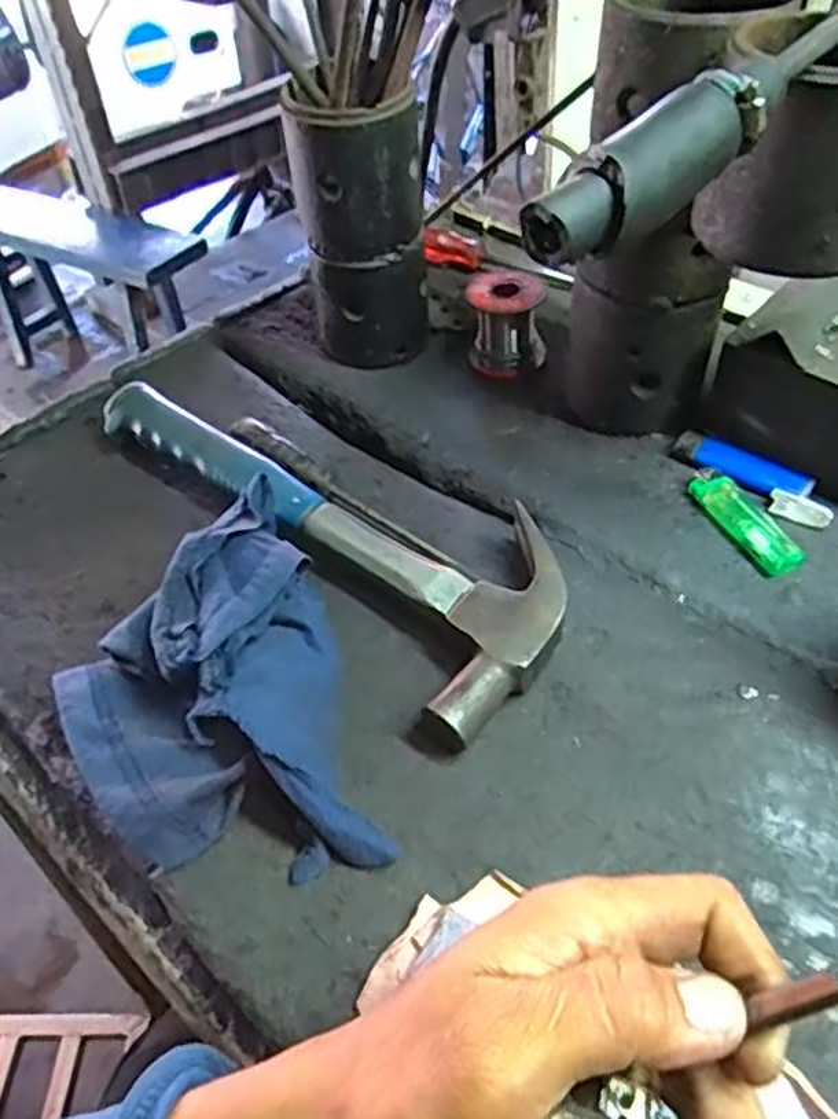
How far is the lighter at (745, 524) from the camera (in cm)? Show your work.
Edge pixels: (696, 472), (790, 572)
True size parallel to the image plane ≈ 7.6 cm
Size in pixels = sqrt((790 - 696)^2 + (572 - 472)^2) = 137 px
Focal length ≈ 830 px
Depth = focal length * true size / size in pixels = 830 * 7.6 / 137 = 46.0 cm
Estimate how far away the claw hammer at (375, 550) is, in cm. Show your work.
Edge pixels: (134, 381), (494, 715)
True size parallel to the image plane ≈ 28.8 cm
Size in pixels = sqrt((494 - 134)^2 + (715 - 381)^2) = 491 px
Depth = focal length * true size / size in pixels = 830 * 28.8 / 491 = 48.7 cm
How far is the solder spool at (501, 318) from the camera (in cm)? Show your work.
Edge pixels: (505, 270), (505, 379)
True size parallel to the image plane ≈ 7.5 cm
Size in pixels = 379 - 270 = 109 px
Depth = focal length * true size / size in pixels = 830 * 7.5 / 109 = 57.1 cm
